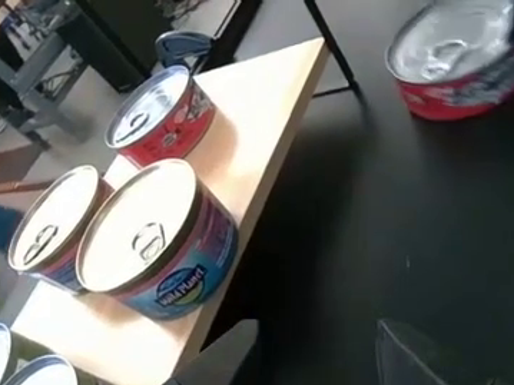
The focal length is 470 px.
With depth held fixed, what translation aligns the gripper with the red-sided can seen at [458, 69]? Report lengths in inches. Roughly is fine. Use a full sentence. The move is 4 in to the right and 3 in up.
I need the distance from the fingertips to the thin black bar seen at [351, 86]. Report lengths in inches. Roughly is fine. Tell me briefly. 12 in, roughly.
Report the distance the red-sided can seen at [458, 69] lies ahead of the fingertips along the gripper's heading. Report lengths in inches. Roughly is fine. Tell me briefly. 8 in more.
